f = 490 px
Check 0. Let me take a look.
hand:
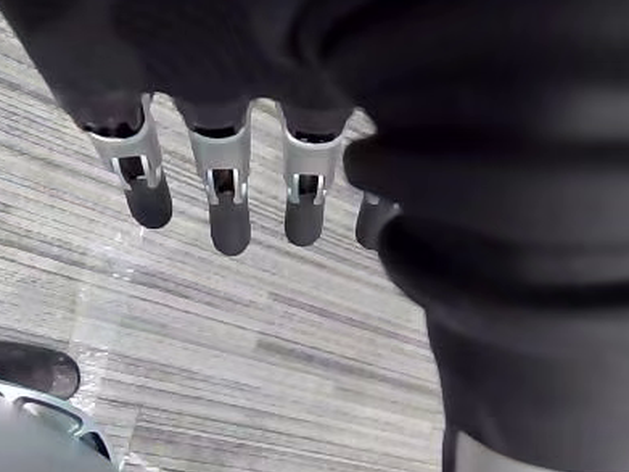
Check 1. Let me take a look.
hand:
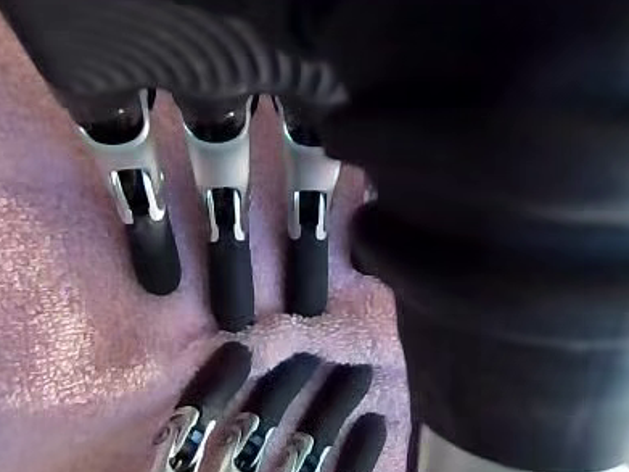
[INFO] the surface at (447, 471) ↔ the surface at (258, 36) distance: 0.058m
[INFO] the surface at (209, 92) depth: 0.080m
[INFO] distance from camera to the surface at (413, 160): 0.053m
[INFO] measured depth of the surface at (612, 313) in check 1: 0.048m
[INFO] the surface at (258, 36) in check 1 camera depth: 0.062m
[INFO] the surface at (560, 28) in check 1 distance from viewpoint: 0.043m
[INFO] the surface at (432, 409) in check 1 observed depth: 0.059m
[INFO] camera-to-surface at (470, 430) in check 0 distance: 0.066m
